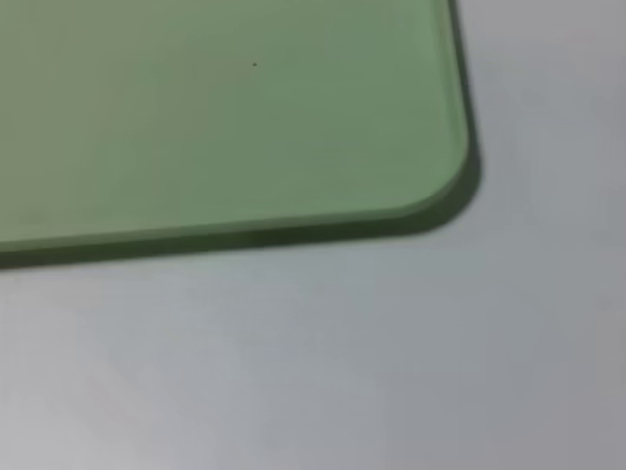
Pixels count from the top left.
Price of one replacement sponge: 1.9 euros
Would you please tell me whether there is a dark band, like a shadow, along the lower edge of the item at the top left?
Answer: Yes, there is a dark band along its lower edge.
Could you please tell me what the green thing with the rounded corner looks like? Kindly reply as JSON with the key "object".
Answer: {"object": "flat, smooth panel, possibly a tray or lid"}
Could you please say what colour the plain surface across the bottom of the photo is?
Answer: Pale grey
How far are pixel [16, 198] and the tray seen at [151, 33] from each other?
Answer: approx. 0.09 m
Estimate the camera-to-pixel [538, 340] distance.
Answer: approx. 0.37 m
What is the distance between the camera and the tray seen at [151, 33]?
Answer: approx. 0.45 m
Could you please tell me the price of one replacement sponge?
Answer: 1.9 euros
